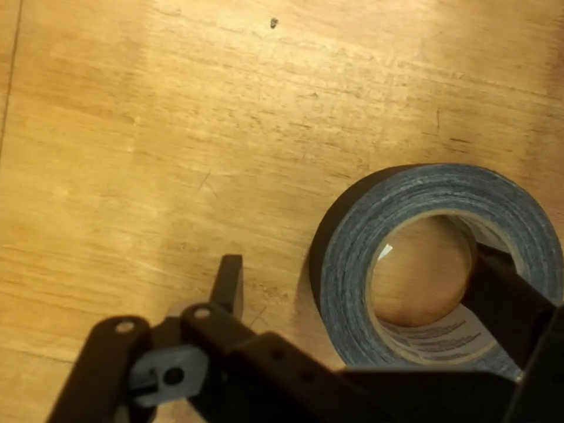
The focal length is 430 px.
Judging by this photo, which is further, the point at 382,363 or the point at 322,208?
the point at 322,208

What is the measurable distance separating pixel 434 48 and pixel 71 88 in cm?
21.5

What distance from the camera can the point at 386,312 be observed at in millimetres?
271

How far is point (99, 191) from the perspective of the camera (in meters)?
0.26

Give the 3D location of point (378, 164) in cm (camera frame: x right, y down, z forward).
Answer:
(5.9, -2.8, 26.3)

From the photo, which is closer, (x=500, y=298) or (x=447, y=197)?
(x=500, y=298)

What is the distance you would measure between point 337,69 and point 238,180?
89 mm

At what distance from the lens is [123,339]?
0.10 meters

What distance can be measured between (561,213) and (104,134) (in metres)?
0.28

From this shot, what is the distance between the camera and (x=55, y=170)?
255 millimetres

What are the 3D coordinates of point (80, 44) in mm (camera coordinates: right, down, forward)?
(-116, -96, 249)

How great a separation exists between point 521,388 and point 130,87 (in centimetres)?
24.2

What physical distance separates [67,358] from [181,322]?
198mm

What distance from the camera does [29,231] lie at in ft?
0.85

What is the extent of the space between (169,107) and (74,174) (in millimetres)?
69

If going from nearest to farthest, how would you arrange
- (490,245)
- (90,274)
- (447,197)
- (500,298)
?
(500,298) → (447,197) → (490,245) → (90,274)

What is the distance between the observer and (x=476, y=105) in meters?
0.26

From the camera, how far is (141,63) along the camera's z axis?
252 mm

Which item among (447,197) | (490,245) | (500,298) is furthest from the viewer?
(490,245)

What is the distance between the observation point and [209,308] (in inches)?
4.55

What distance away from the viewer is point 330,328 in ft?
0.73

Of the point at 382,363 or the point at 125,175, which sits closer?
the point at 382,363

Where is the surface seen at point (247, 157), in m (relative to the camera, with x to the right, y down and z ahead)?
(-0.021, -0.033, 0.259)
